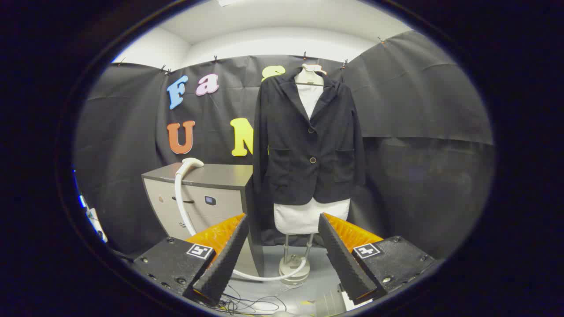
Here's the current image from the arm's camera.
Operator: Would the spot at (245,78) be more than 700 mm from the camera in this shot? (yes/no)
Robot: Yes.
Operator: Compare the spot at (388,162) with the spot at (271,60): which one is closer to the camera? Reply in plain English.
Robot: The spot at (388,162), it seems.
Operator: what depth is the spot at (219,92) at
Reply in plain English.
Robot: Its depth is about 918 mm.
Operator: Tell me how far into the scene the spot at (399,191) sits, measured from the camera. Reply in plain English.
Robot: It's roughly 563 mm from the lens.
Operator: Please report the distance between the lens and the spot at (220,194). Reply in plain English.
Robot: Maybe 446 mm.
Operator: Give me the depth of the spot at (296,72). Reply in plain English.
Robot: 548 mm or so.
